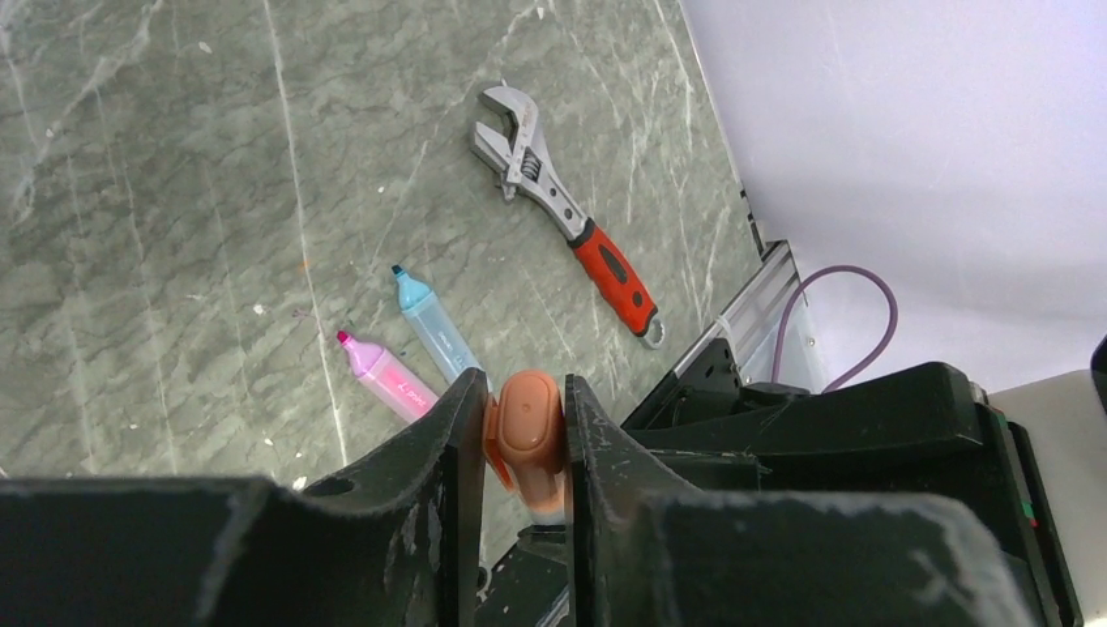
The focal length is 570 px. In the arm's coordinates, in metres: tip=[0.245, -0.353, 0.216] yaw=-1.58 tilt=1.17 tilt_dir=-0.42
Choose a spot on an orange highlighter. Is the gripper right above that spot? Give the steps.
Orange highlighter: at (524, 421)
Spot straight below the gripper: (280, 380)
Gap right in the image ~ -0.018 m, after correcting for the viewing angle (in raw pixels, the point is right of the landing spot)
Gap up in the image ~ -0.008 m
Image right, in the arm's axes = (cos(yaw), sin(yaw)) = (cos(-1.58), sin(-1.58)) = (-0.009, -1.000)
Image up, in the arm's axes = (-sin(yaw), cos(yaw)) = (1.000, -0.009)
Move = gap right * image right + gap up * image up = -0.018 * (-0.009, -1.000) + (-0.008) * (1.000, -0.009) = (-0.008, 0.018) m
New position = tip + move = (0.245, -0.353) + (-0.008, 0.018) = (0.237, -0.335) m
Length of the move = sqrt((-0.008)**2 + 0.018**2) = 0.01970 m
Lined up (within 0.02 m)? 0.01970 < 0.02, so yes
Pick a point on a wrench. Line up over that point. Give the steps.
Wrench: at (513, 156)
Spot straight below the gripper: (280, 380)
Gap right in the image ~ 0.133 m
Gap up in the image ~ 0.152 m
Image right, in the arm's axes = (cos(yaw), sin(yaw)) = (cos(-1.58), sin(-1.58)) = (-0.009, -1.000)
Image up, in the arm's axes = (-sin(yaw), cos(yaw)) = (1.000, -0.009)
Move = gap right * image right + gap up * image up = 0.133 * (-0.009, -1.000) + 0.152 * (1.000, -0.009) = (0.151, -0.134) m
New position = tip + move = (0.245, -0.353) + (0.151, -0.134) = (0.396, -0.487) m
Length of the move = sqrt(0.151**2 + (-0.134)**2) = 0.202 m
Lined up to begin with (within 0.02 m)? 0.202 >= 0.02, so no
